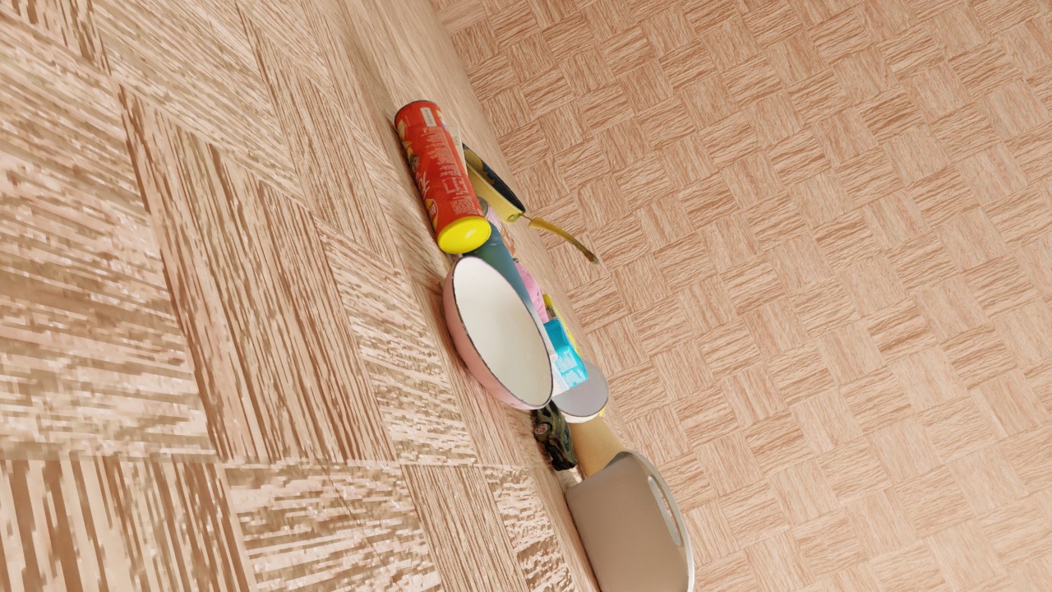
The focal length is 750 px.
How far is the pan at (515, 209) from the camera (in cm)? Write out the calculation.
Edges: (461, 144), (599, 262)
Actual size across the view ≈ 32.4 cm
Apparent size = √((599 − 461)² + (262 − 144)²) = 182 px
Distance from the camera = focal length × actual size / apparent size = 750 × 32.4 / 182 = 133.5 cm
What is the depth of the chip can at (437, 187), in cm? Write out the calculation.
Edges: (409, 103), (471, 252)
Actual size across the view ≈ 21.7 cm
Apparent size = √((471 − 409)² + (252 − 103)²) = 161 px
Distance from the camera = focal length × actual size / apparent size = 750 × 21.7 / 161 = 101.1 cm
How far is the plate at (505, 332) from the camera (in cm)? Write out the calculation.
Edges: (449, 270), (548, 403)
Actual size across the view ≈ 18.8 cm
Apparent size = √((548 − 449)² + (403 − 270)²) = 166 px
Distance from the camera = focal length × actual size / apparent size = 750 × 18.8 / 166 = 84.9 cm
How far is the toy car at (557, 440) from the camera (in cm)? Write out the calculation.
Edges: (540, 408), (570, 469)
Actual size across the view ≈ 9.5 cm
Apparent size = √((570 − 540)² + (469 − 408)²) = 68 px
Distance from the camera = focal length × actual size / apparent size = 750 × 9.5 / 68 = 104.8 cm
